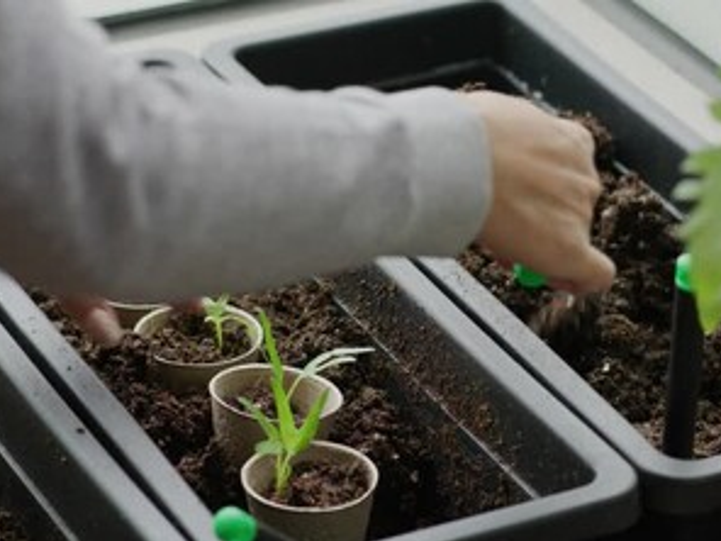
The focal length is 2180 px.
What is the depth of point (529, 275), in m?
1.35
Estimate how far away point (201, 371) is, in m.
1.54
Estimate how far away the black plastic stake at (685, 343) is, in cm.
135.9
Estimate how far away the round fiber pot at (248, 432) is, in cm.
148.6
